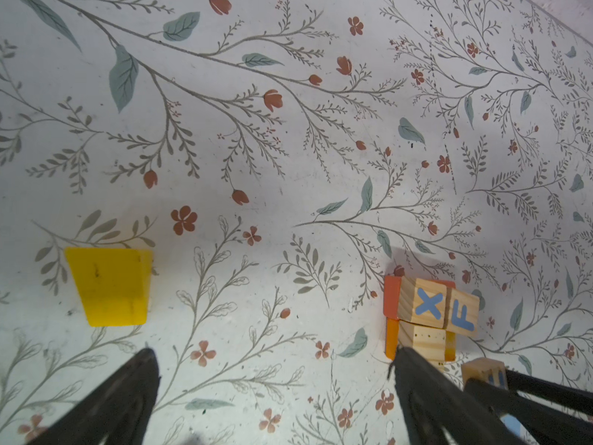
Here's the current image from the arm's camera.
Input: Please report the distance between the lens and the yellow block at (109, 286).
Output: Roughly 0.119 m from the viewpoint.
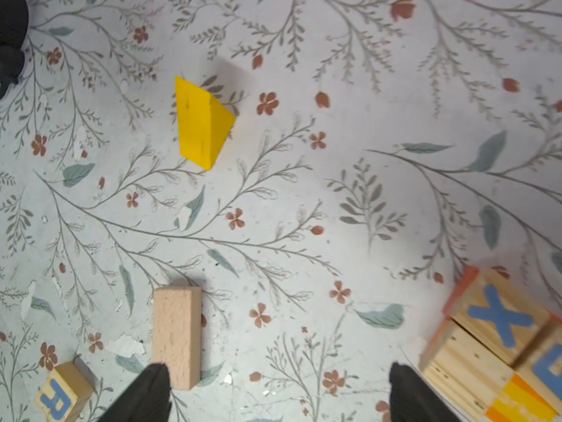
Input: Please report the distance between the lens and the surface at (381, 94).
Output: Roughly 0.207 m from the viewpoint.
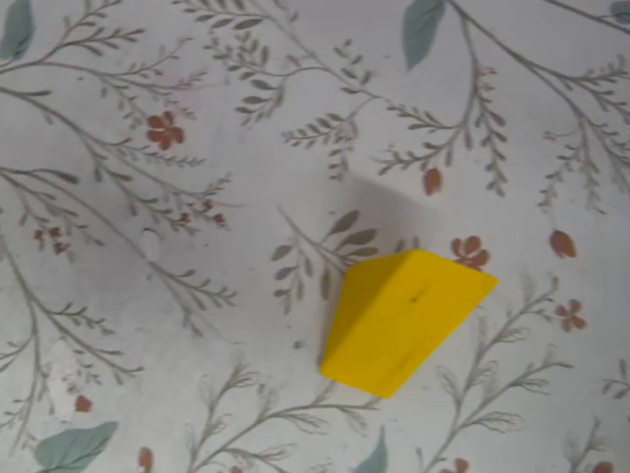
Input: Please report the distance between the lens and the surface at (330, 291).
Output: Roughly 0.223 m from the viewpoint.
